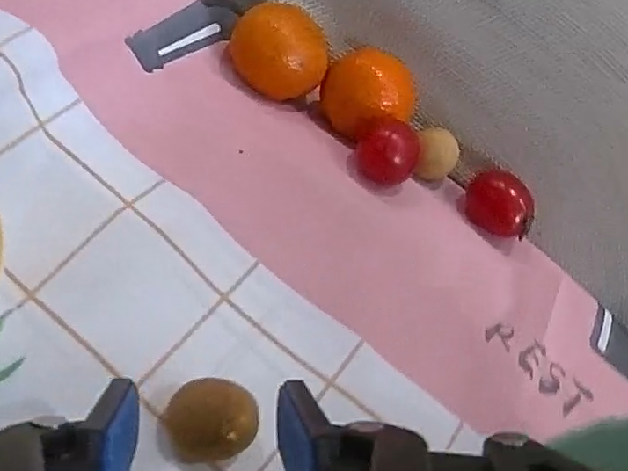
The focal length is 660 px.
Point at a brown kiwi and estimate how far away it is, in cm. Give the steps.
Position in the image: (212, 422)
Edges: (165, 435), (257, 405)
Span in the image = sqrt((257 - 165)^2 + (435 - 405)^2) = 97 px
True span: about 3.0 cm
Distance from the camera = focal length * true span / span in the image = 660 * 3.0 / 97 = 20.4 cm
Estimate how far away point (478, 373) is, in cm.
25.2
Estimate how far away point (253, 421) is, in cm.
19.7
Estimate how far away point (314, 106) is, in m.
0.311
